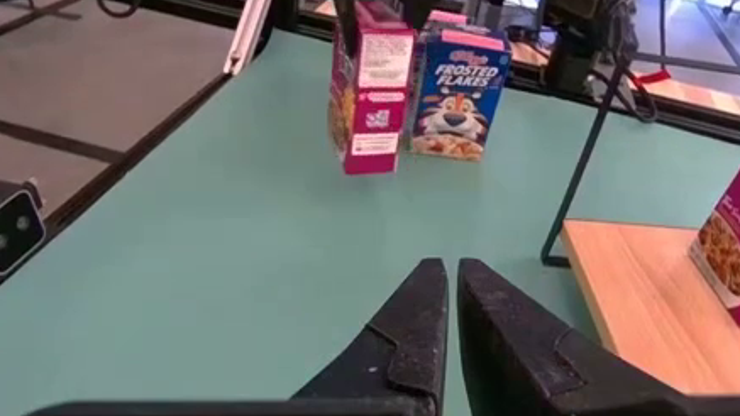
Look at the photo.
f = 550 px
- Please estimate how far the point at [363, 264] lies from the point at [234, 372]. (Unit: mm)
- They're about 123 millimeters apart.
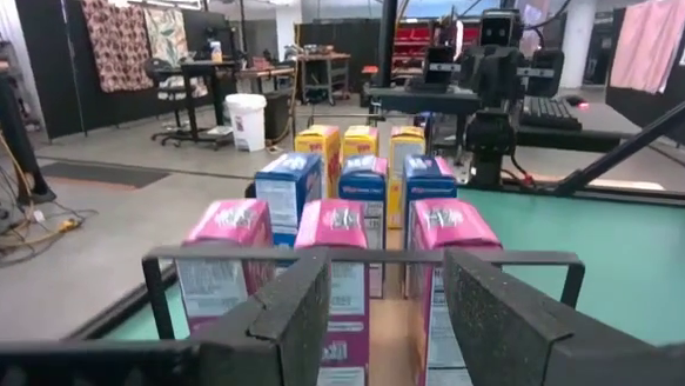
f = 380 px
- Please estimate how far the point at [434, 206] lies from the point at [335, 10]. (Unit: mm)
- They're about 5379 millimeters apart.
